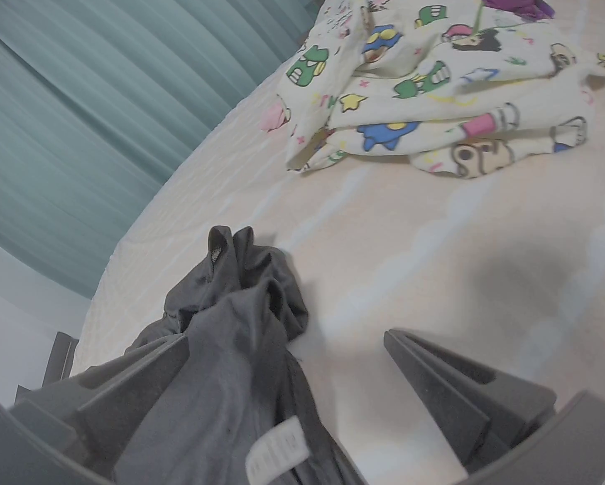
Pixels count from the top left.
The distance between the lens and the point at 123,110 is 89 centimeters.
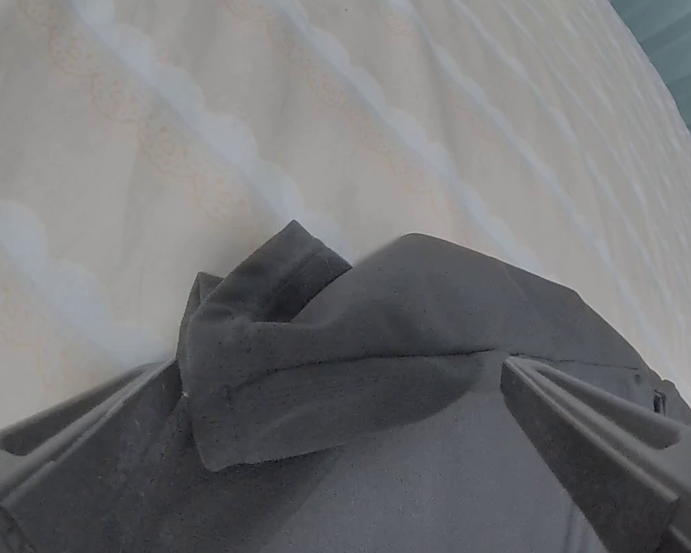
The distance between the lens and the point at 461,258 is 15 centimeters.
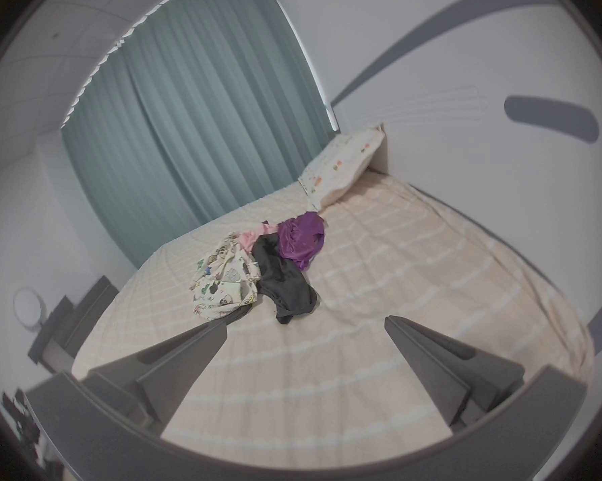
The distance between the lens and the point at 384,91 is 41 centimeters.
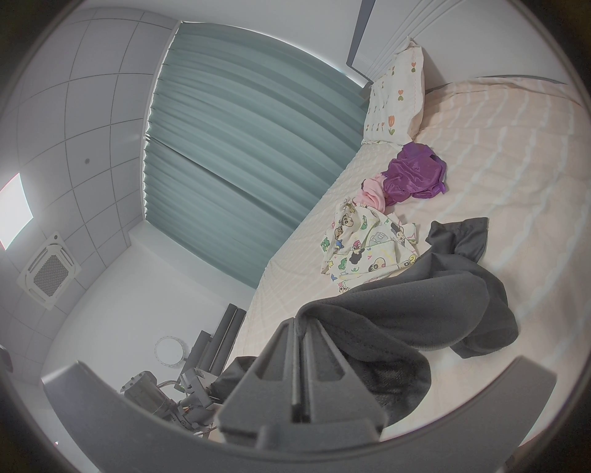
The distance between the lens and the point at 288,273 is 98 centimeters.
